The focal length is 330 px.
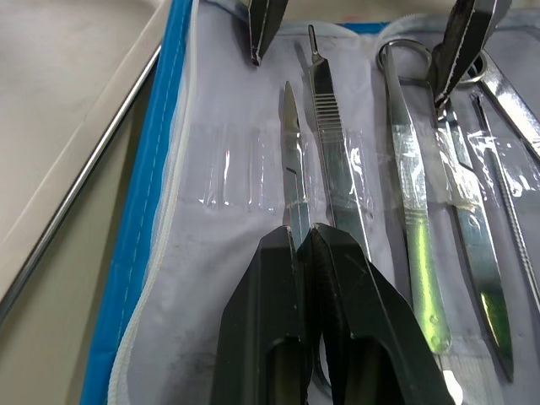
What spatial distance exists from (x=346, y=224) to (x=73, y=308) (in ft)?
0.291

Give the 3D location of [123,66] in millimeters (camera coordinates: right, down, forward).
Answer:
(-68, -62, 153)

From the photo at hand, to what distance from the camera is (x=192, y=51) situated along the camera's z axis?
13.0 centimetres

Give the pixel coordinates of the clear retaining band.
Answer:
(244,165)

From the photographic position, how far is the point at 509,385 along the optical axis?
0.089 m

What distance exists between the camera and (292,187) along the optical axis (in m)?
0.111

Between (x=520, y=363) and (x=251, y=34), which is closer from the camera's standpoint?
(x=520, y=363)

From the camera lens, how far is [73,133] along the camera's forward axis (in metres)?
0.136

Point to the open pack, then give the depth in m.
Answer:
[144, 219], 0.099 m

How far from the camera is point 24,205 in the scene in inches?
4.85

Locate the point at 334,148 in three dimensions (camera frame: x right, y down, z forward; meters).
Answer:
(0.023, -0.019, 0.120)

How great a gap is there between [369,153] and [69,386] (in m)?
0.117

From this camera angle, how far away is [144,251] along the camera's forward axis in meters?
0.095

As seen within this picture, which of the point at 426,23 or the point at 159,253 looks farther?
the point at 426,23

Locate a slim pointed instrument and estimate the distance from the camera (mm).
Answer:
(291, 160), 118 mm

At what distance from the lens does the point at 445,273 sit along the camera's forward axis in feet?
0.336

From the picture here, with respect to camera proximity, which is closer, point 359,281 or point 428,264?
point 359,281

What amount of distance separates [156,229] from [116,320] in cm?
2.7

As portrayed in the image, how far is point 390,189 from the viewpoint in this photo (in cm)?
11.3

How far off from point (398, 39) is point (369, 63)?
0.020 m

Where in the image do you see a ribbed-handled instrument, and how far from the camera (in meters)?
(330, 144), 0.121 meters
